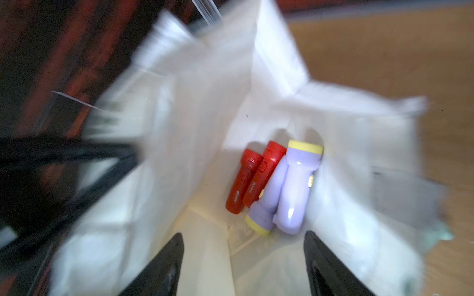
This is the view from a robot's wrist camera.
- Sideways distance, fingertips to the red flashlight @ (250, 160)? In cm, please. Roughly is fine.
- 2 cm to the right
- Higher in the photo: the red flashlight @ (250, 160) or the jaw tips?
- The red flashlight @ (250, 160)
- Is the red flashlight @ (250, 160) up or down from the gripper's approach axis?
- Down
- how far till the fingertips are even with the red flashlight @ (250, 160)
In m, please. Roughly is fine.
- About 0.21 m
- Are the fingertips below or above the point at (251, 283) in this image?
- Above
